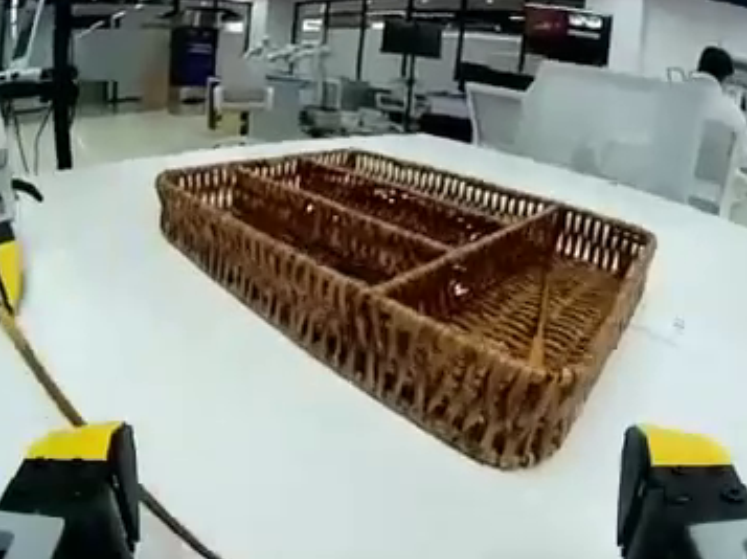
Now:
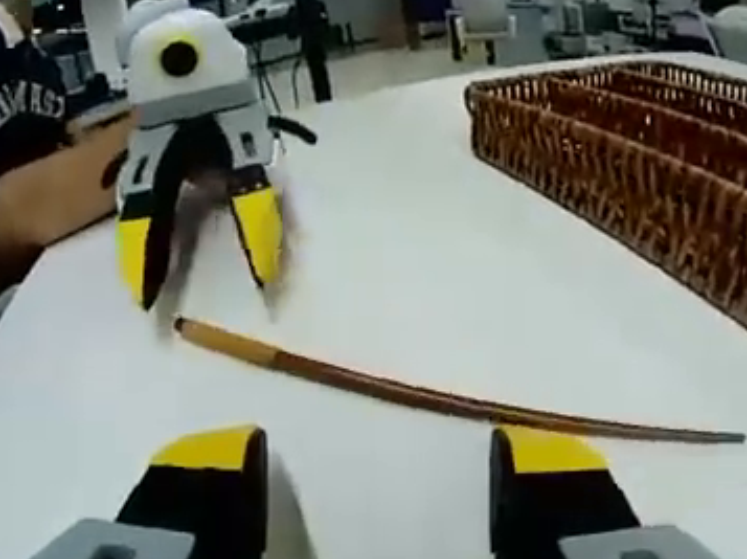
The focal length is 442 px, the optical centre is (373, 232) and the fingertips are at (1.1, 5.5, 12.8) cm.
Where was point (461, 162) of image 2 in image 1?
[150, 238]
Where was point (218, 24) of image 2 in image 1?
out of view
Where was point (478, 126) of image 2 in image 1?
[164, 209]
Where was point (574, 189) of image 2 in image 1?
[225, 269]
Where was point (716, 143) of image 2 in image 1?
[361, 230]
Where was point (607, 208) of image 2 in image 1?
[247, 286]
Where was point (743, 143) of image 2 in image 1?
[383, 229]
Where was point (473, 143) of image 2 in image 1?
[161, 222]
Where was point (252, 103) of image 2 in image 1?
[3, 166]
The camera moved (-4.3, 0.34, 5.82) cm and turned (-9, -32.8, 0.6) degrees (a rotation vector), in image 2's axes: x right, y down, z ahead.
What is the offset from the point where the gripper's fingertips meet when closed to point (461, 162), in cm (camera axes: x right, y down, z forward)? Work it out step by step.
In image 1: (150, 238)
Lens distortion: too large to triangulate
Depth: about 32.9 cm
Right of the camera: about 6.7 cm
Down from the camera: about -5.4 cm
From the fingertips = (right, down, depth) - fingertips = (6.7, -5.4, 32.9) - (1.1, 5.5, 12.8) = (5.6, -10.9, 20.1) cm
Would the fingertips close on that exact spot? no
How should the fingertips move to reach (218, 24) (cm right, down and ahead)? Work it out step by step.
In image 1: out of view, so can't triangulate
Depth: about 21.7 cm
Right of the camera: about -8.7 cm
Down from the camera: about -11.7 cm
From the fingertips = (right, down, depth) - fingertips = (-8.7, -11.7, 21.7) - (1.1, 5.5, 12.8) = (-9.8, -17.2, 8.9) cm
Would the fingertips close on that exact spot? no
